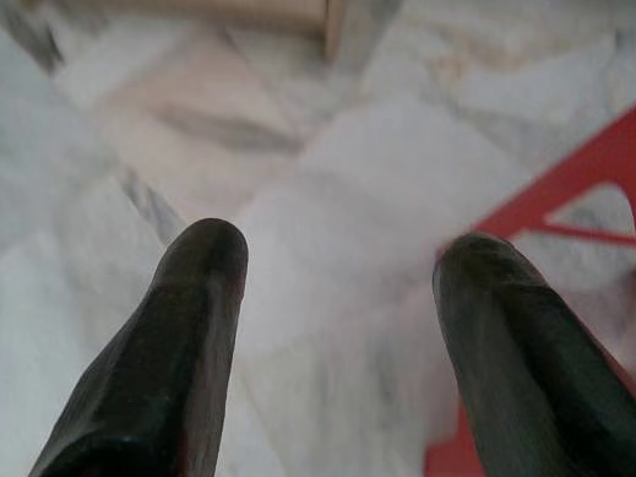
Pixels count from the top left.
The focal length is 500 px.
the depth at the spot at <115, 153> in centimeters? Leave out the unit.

79.3

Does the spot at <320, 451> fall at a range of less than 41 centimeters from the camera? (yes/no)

no

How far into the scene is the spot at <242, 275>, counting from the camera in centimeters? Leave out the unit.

10.4

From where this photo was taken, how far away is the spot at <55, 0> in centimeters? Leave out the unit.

90.2

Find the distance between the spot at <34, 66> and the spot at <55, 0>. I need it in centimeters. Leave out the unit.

14.9

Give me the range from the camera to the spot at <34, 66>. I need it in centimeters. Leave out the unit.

85.1

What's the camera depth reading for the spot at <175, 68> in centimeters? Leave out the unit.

85.6

